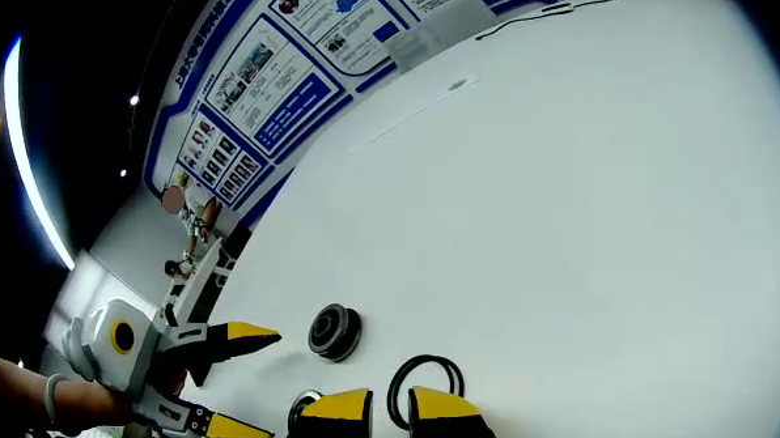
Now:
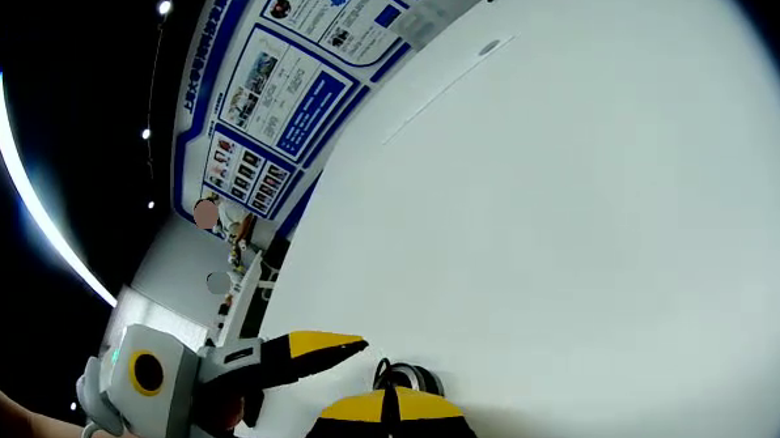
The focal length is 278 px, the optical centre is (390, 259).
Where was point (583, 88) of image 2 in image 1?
[507, 131]
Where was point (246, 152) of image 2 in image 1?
[224, 138]
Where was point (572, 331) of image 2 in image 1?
[447, 287]
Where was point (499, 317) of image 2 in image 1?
[403, 279]
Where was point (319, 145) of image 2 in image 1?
[294, 144]
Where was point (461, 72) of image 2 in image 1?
[429, 103]
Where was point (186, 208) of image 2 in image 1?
[156, 183]
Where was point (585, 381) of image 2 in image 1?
[452, 318]
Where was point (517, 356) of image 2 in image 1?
[411, 303]
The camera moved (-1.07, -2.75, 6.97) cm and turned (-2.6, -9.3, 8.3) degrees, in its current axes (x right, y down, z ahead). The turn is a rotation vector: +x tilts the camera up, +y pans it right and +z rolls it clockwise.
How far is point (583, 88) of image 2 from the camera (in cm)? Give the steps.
Match in image 1: (507, 131)
Lens distortion: too large to triangulate
Estimated depth ~ 13.8 cm
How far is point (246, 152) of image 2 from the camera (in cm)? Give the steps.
Match in image 1: (224, 138)
Lens distortion: too large to triangulate
Estimated depth ~ 263.0 cm
